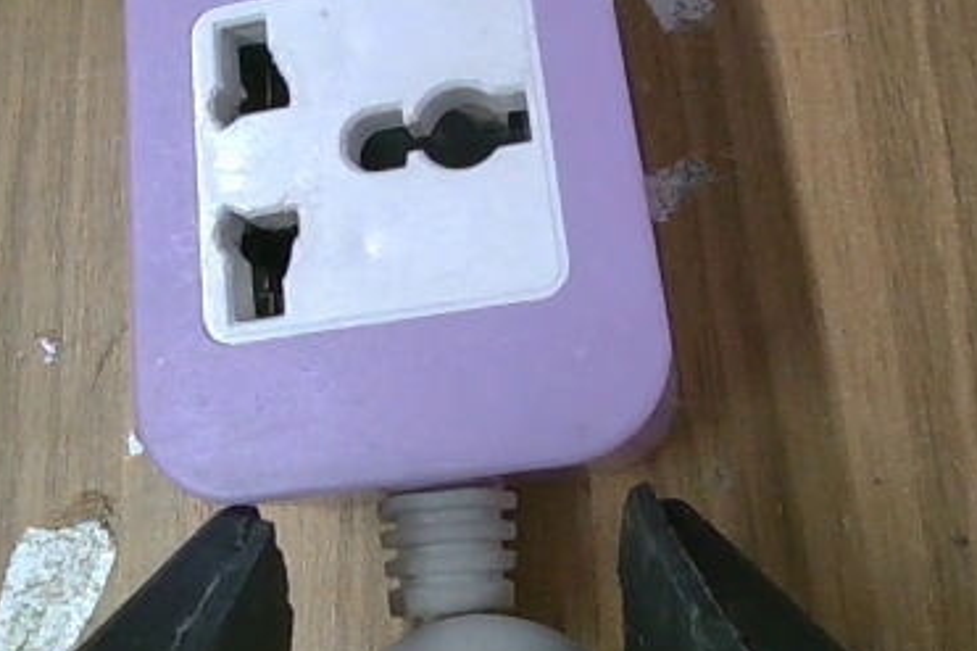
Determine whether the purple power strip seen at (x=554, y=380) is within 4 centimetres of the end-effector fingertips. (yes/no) Yes.
